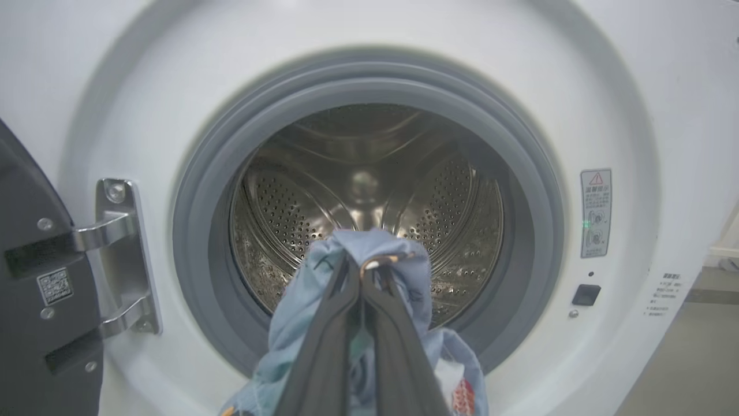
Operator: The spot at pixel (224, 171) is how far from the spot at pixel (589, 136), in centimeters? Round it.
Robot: 26 cm
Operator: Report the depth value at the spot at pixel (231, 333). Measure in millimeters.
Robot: 246 mm
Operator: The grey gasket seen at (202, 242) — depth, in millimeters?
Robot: 213 mm
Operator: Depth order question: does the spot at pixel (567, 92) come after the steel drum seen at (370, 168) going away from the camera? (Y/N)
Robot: N
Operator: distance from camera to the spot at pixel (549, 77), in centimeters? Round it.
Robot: 19 cm
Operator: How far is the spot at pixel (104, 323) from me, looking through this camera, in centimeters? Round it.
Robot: 20 cm
